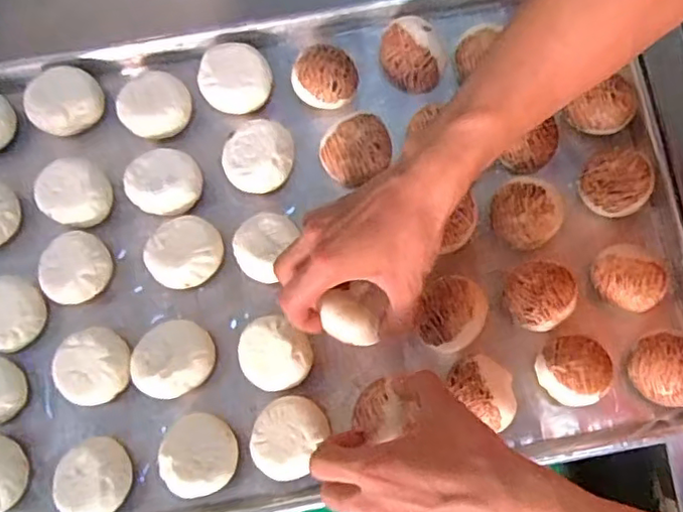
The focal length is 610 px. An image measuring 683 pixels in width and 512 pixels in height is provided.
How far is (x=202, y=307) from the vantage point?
521mm

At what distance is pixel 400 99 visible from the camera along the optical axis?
0.544m

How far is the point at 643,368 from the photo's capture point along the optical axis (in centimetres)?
41.9

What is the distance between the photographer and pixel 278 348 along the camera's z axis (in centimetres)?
46.6

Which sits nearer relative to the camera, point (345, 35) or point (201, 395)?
point (201, 395)

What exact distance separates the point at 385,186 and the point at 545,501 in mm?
209

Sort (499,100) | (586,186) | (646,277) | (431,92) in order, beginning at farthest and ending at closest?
1. (431,92)
2. (586,186)
3. (646,277)
4. (499,100)

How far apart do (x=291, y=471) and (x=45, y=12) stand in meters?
0.484

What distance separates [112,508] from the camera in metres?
0.458

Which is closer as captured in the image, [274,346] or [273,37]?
[274,346]

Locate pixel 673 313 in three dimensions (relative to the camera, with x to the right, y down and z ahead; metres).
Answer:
(0.260, 0.045, 0.449)

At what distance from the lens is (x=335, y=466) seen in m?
0.363

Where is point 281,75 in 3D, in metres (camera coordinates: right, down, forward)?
(-0.049, -0.156, 0.554)

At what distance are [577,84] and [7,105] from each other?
0.470m

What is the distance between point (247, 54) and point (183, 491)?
34.6 cm

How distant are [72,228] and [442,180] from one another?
325 millimetres

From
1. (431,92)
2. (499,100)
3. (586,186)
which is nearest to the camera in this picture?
(499,100)

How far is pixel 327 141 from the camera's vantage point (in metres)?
0.499

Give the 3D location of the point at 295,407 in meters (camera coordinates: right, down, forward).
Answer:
(-0.032, 0.112, 0.456)

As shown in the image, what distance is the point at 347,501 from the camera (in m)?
0.364

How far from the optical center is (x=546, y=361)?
43.0 cm

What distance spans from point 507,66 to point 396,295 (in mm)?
158

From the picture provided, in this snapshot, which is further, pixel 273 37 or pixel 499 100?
pixel 273 37
